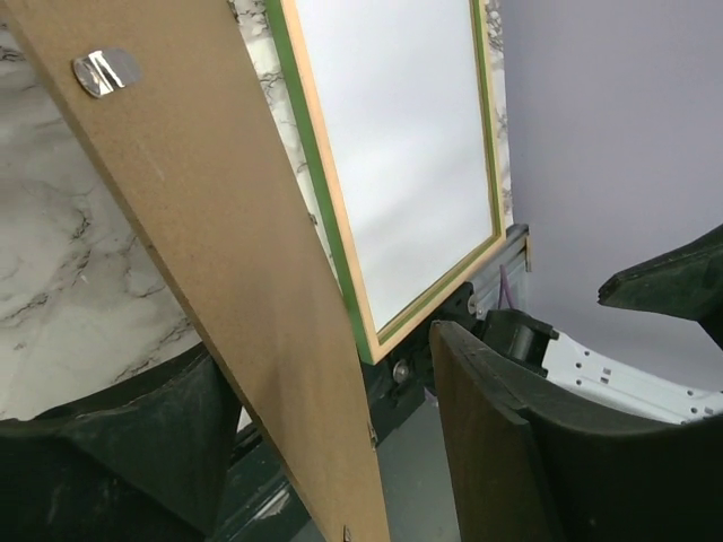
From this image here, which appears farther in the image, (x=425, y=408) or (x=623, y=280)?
(x=425, y=408)

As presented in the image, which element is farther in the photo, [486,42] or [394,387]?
[486,42]

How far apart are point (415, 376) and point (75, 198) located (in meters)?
0.426

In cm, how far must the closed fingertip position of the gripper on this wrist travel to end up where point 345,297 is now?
29.9

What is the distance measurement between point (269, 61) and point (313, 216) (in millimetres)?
134

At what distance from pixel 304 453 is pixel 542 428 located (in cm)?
10.1

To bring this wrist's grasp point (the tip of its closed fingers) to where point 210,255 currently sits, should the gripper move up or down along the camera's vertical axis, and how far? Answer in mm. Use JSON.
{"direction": "up", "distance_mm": 24}

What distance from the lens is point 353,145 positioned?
1.451ft

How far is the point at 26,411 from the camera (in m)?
0.265

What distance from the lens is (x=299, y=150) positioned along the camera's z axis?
0.393m

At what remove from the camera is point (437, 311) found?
1.934ft

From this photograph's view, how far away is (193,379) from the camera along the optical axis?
0.095 meters

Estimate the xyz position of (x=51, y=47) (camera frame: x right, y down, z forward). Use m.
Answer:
(-0.055, -0.040, 0.077)

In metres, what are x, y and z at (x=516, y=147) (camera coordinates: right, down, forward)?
(0.248, -0.210, 0.717)

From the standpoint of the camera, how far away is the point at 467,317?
2.092 feet

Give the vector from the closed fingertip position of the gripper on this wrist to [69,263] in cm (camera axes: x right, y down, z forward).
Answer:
(-17.6, -2.7, 12.2)

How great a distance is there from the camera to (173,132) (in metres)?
0.118

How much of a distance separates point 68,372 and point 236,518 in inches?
8.19

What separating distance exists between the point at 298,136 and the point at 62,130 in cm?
18.2

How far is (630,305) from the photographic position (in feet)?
0.677

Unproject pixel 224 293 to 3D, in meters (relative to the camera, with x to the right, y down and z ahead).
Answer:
(-0.039, 0.005, 0.122)

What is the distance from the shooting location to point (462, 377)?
0.357 feet

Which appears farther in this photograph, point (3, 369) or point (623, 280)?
point (3, 369)

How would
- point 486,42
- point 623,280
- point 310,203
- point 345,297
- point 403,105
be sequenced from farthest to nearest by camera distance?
point 486,42 → point 403,105 → point 345,297 → point 310,203 → point 623,280

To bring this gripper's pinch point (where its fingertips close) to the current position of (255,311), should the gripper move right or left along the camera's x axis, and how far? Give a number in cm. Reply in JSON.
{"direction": "left", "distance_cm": 2.9}

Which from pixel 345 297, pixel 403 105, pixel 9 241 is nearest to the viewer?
pixel 9 241

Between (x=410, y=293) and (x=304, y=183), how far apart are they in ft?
0.696
